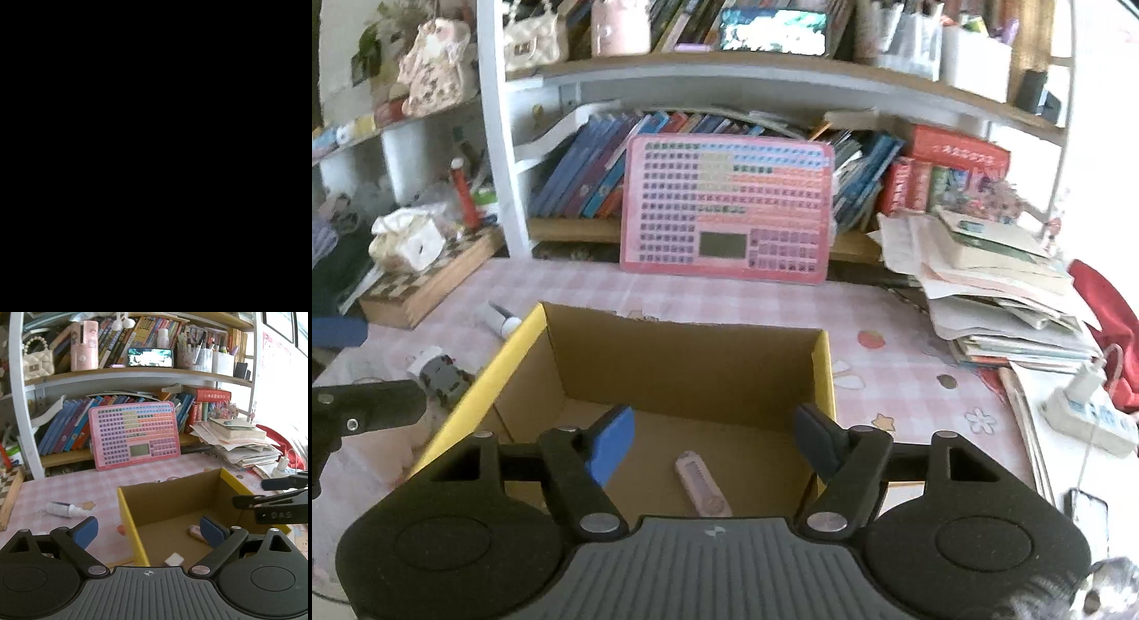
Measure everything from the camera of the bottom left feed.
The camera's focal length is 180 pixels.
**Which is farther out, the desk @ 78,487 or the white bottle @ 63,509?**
The desk

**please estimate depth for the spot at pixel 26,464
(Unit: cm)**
About 55.1 centimeters

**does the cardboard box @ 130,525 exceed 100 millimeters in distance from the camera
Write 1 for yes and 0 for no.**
1

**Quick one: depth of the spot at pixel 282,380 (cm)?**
About 110.6 centimeters

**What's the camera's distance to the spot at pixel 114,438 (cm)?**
About 57.9 centimeters

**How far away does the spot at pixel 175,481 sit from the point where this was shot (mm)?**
About 344 millimeters

